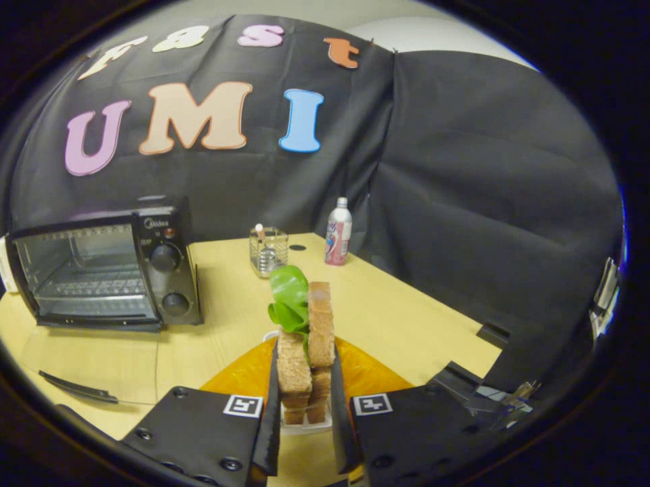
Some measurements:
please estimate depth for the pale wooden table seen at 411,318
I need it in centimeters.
37

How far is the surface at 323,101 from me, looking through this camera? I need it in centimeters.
73

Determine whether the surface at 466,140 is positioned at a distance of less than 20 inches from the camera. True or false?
false

